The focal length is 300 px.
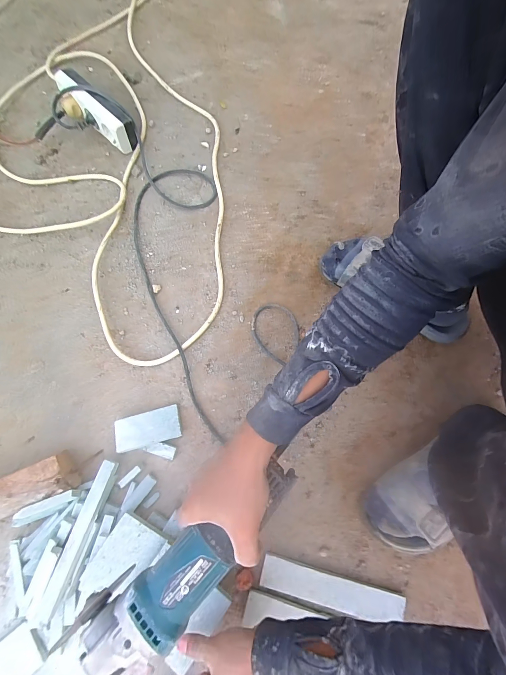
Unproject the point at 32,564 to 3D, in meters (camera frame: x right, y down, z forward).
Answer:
(-0.309, 0.318, 0.424)

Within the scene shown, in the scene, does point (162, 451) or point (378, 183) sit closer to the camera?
point (162, 451)

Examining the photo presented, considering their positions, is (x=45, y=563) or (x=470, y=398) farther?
(x=470, y=398)

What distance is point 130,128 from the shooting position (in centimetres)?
59.1

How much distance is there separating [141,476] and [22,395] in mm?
250

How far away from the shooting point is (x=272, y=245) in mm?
573

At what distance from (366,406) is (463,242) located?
13.69 inches

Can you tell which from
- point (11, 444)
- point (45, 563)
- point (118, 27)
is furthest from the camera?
point (118, 27)

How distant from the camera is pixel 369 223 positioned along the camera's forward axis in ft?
1.921

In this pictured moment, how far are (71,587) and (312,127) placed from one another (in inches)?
35.67

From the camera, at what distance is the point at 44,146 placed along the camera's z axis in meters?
0.648

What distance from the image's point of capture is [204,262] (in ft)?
1.869

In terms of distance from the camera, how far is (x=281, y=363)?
509 mm

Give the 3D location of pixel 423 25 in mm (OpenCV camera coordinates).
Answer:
(114, -207, 201)

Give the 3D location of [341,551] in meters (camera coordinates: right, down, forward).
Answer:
(0.130, 0.317, 0.448)

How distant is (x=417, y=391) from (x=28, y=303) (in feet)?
2.315

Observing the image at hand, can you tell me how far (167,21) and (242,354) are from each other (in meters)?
0.820

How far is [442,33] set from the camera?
19.3cm

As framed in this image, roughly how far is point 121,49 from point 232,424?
34.35 inches

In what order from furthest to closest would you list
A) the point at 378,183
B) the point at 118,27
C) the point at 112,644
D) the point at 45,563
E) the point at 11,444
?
the point at 118,27, the point at 378,183, the point at 11,444, the point at 45,563, the point at 112,644

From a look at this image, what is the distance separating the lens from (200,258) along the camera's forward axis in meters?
0.572

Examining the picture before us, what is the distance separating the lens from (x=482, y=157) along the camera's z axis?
17.8 centimetres

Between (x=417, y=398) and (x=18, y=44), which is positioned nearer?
(x=417, y=398)
